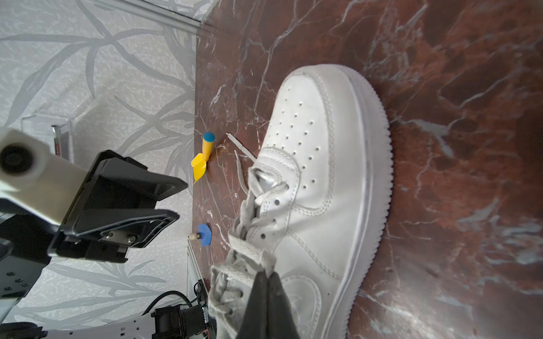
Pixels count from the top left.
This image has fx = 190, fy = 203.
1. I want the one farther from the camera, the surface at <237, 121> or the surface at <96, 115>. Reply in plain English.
Between the surface at <237, 121> and the surface at <96, 115>, the object deeper in the scene is the surface at <96, 115>.
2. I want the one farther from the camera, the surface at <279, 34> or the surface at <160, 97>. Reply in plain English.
Between the surface at <279, 34> and the surface at <160, 97>, the object deeper in the scene is the surface at <160, 97>.
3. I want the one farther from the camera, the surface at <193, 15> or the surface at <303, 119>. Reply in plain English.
Between the surface at <193, 15> and the surface at <303, 119>, the object deeper in the scene is the surface at <193, 15>.
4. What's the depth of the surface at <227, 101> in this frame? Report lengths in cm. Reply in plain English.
Relative to the camera, the surface at <227, 101> sits at a depth of 39.0 centimeters.
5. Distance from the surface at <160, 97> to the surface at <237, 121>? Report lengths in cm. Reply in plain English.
The surface at <237, 121> and the surface at <160, 97> are 43.3 centimeters apart.
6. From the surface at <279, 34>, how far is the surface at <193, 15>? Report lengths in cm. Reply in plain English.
From the surface at <279, 34> to the surface at <193, 15> it is 49.9 centimeters.
